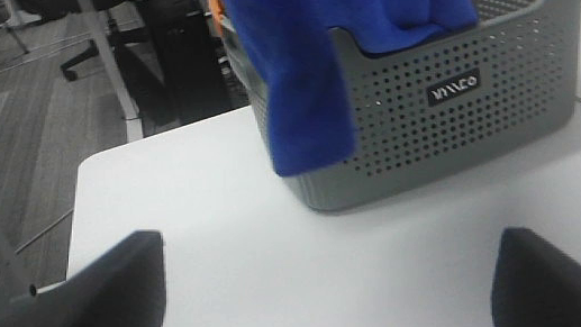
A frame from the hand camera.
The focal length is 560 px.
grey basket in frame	yep
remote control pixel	no remote control in view
